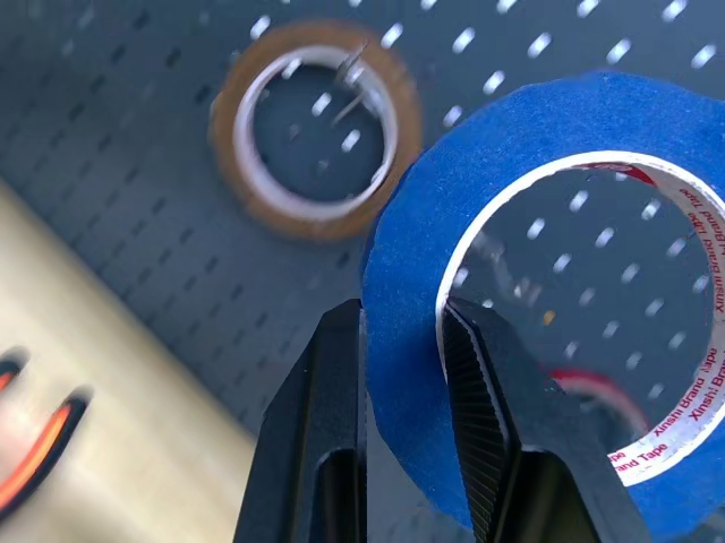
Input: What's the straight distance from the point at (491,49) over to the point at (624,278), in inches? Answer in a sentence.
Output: The actual distance between the point at (491,49) and the point at (624,278) is close to 5.0 inches.
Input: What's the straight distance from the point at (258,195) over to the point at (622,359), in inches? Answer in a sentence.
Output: The actual distance between the point at (258,195) and the point at (622,359) is close to 8.1 inches.
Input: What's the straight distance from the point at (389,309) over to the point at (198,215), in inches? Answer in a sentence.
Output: The actual distance between the point at (389,309) and the point at (198,215) is close to 7.1 inches.
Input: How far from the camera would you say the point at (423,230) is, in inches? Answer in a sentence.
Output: The estimated depth of the point at (423,230) from the camera is 3.9 inches.
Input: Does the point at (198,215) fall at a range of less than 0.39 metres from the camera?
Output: Yep.
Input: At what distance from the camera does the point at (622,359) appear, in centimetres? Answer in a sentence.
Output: Looking through the camera, the point at (622,359) is about 23.1 centimetres away.
